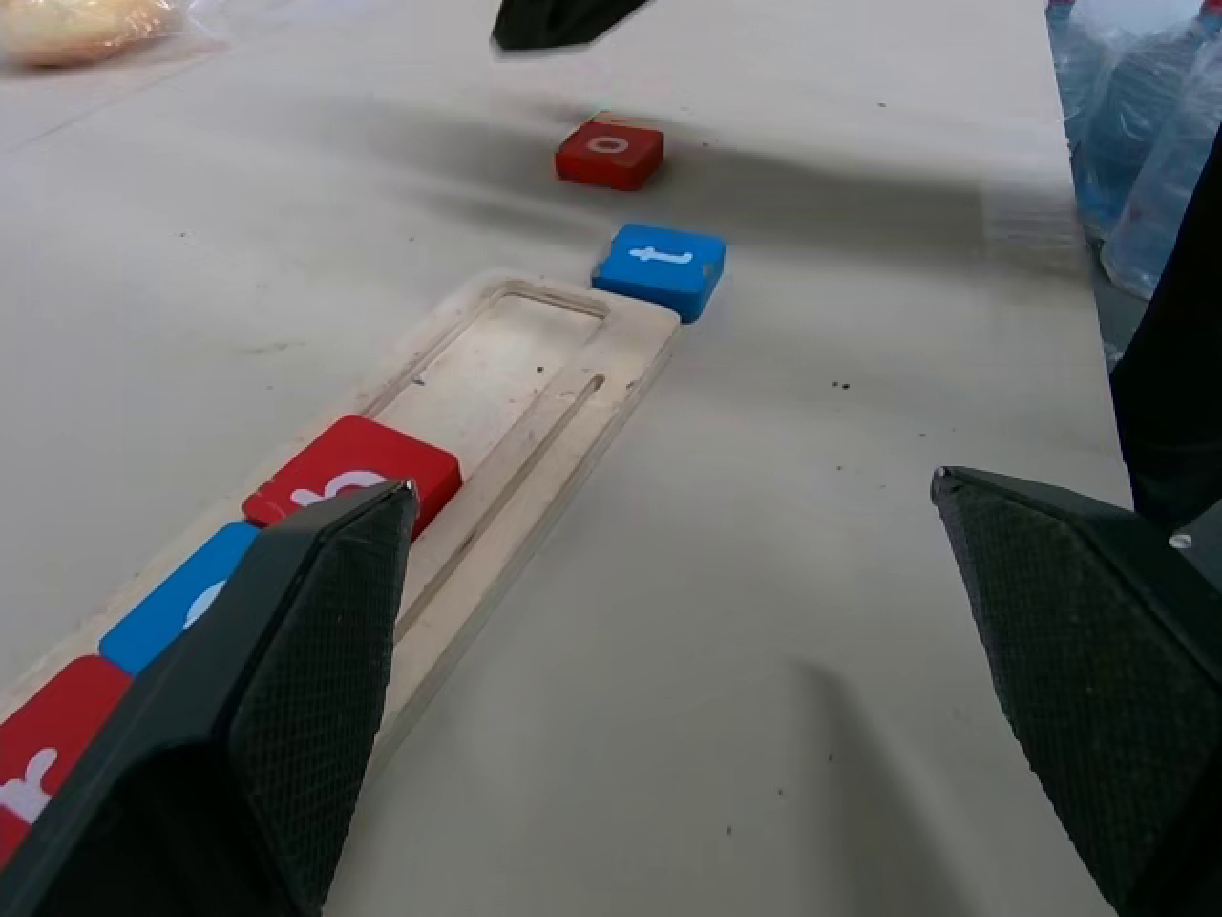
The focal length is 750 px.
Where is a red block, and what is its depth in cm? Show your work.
Position in the image: (358, 453)
Opposite edges: (282, 468), (461, 479)
Size in the image = sqrt((461 - 282)^2 + (479 - 468)^2) = 179 px
Actual size ≈ 3.6 cm
Depth = focal length * actual size / size in the image = 750 * 3.6 / 179 = 15.1 cm
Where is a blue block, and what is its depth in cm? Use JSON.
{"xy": [659, 266], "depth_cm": 20.5}
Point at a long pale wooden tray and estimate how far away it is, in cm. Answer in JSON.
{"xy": [524, 373], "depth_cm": 18.7}
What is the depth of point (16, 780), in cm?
10.3
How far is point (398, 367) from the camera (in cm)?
18.7
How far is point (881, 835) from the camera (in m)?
0.11
